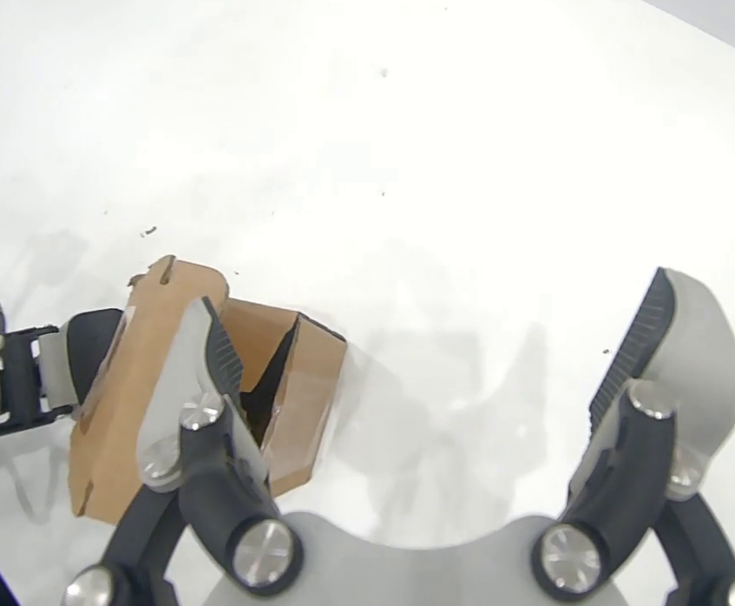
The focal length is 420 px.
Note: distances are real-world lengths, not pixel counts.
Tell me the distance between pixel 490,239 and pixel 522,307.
Around 4.9 centimetres.
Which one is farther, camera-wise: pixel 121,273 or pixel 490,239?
Pixel 121,273 is deeper.
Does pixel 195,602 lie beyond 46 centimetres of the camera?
no
